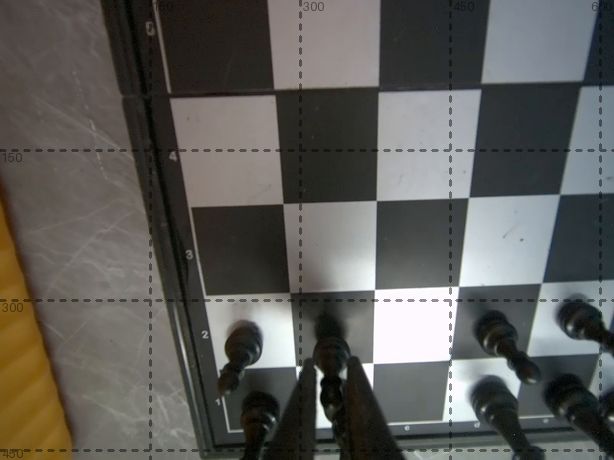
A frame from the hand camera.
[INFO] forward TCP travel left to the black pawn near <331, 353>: 0.4 in.
